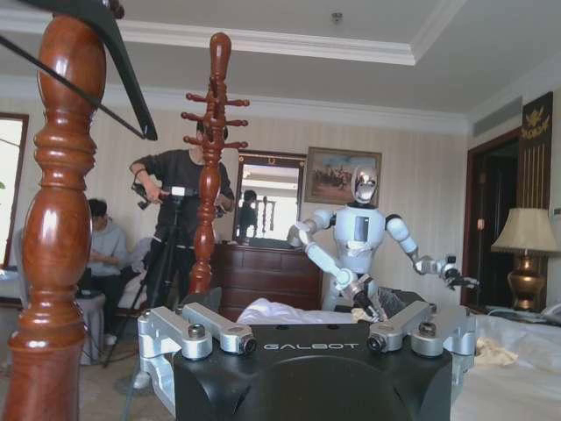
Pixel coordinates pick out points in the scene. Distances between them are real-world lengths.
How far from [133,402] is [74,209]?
76.64 inches

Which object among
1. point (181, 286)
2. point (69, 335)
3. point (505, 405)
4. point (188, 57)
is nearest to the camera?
point (69, 335)

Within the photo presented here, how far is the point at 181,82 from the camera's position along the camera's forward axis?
11.769ft

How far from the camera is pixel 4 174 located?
3.846 m

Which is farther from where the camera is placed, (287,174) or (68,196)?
(287,174)

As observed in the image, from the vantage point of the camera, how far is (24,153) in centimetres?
379.4

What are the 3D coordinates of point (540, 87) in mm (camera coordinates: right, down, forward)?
(2084, -1038, 2776)

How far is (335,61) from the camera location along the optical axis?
2952 mm

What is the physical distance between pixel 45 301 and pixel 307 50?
287.1 centimetres

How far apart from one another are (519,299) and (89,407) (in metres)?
2.835

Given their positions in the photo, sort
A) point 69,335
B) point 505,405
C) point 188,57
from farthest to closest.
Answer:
1. point 188,57
2. point 505,405
3. point 69,335

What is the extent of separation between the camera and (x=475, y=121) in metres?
3.709

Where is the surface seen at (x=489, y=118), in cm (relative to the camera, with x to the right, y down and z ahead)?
(207.9, -97.1, 345.1)

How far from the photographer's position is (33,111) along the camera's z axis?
382.6cm

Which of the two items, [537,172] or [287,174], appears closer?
[537,172]

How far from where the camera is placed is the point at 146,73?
3421 mm

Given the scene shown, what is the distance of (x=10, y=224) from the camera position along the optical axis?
3735 mm

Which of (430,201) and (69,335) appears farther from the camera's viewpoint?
(430,201)

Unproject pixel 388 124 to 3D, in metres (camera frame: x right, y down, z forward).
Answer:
(1.186, -1.013, 3.862)

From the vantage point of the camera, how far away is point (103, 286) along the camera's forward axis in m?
2.879

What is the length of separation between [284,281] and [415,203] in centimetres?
171.9

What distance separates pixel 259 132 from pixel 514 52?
93.50 inches

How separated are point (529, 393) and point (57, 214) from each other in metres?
1.176
